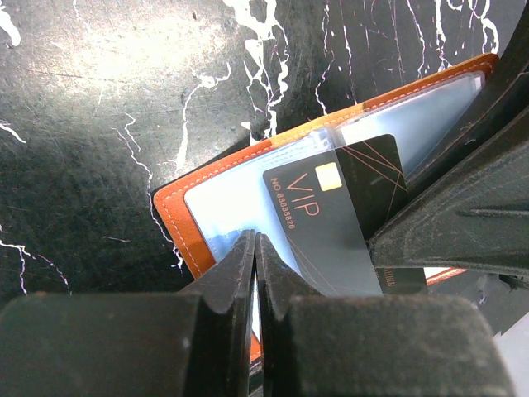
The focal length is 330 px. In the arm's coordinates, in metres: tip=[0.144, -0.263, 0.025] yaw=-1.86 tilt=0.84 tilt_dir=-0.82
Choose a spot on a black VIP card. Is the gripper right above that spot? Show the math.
Black VIP card: pixel (331, 208)
Where the gripper would land: (243, 234)
Gap right in the image ≈ 0.025 m
Gap up in the image ≈ 0.017 m
Image right, in the arm's axes = (cos(yaw), sin(yaw)) = (cos(-1.86), sin(-1.86)) = (-0.285, -0.958)
Image up, in the arm's axes = (-sin(yaw), cos(yaw)) = (0.958, -0.285)
Move = gap right × image right + gap up × image up = 0.025 × (-0.285, -0.958) + 0.017 × (0.958, -0.285) = (0.009, -0.029) m
Goal = tip + move = (0.144, -0.263) + (0.009, -0.029) = (0.153, -0.292) m
Length of the move = √(0.009² + (-0.029)²) = 0.030 m
Lined up (within 0.02 m)? 0.030 ≥ 0.02, so no
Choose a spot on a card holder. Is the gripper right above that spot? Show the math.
Card holder: pixel (223, 198)
Where the gripper would land: (243, 234)
Gap right in the image ≈ -0.013 m
Gap up in the image ≈ 0.020 m
Image right, in the arm's axes = (cos(yaw), sin(yaw)) = (cos(-1.86), sin(-1.86)) = (-0.285, -0.958)
Image up, in the arm's axes = (-sin(yaw), cos(yaw)) = (0.958, -0.285)
Move = gap right × image right + gap up × image up = -0.013 × (-0.285, -0.958) + 0.020 × (0.958, -0.285) = (0.023, 0.007) m
Goal = tip + move = (0.144, -0.263) + (0.023, 0.007) = (0.167, -0.256) m
Length of the move = √(0.023² + 0.007²) = 0.024 m
Lined up (within 0.02 m)? 0.024 ≥ 0.02, so no
